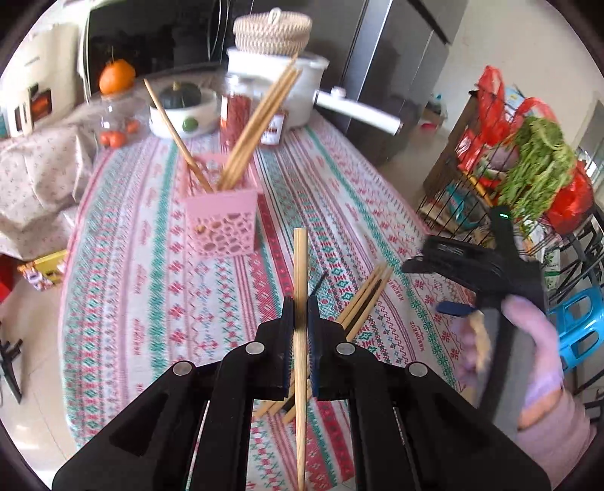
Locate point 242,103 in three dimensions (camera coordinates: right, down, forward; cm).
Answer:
(-10.7, -25.8, 35.3)

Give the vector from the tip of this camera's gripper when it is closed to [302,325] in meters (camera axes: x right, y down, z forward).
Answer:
(0.001, 0.008, -0.010)

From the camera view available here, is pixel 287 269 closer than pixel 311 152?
Yes

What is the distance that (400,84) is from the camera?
64.1cm

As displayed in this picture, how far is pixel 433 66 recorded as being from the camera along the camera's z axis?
72.5cm

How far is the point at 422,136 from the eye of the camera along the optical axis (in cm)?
179.7

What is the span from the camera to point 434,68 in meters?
0.743

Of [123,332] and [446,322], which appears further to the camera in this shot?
[446,322]

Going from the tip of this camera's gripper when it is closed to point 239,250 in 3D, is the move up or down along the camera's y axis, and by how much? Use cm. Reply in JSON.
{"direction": "up", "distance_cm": 3.0}

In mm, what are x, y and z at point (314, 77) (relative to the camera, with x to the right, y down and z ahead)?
(27, -358, 398)

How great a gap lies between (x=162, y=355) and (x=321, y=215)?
28.1 cm

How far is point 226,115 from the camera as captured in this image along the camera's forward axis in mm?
362

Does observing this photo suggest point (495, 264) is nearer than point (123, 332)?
Yes

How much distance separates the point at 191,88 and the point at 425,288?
558 mm

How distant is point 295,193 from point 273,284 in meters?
0.168

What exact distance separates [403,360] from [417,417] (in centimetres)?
20.6

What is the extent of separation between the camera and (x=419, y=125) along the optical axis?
2016 mm

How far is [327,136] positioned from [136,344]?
55.0 cm

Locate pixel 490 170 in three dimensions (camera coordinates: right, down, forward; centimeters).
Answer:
(34.7, -14.0, 30.4)

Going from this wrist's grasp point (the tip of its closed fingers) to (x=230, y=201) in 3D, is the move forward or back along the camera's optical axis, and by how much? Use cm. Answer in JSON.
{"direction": "forward", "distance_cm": 7.2}

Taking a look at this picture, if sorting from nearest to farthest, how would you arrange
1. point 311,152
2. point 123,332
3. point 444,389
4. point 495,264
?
point 444,389, point 495,264, point 123,332, point 311,152

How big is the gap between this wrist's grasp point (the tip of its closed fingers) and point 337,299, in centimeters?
14.1

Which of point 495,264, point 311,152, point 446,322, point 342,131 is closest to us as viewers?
point 495,264

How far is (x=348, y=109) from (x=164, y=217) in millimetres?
432

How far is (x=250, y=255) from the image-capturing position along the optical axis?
278mm

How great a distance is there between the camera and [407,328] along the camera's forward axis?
248 millimetres

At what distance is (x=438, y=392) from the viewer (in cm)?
5.3
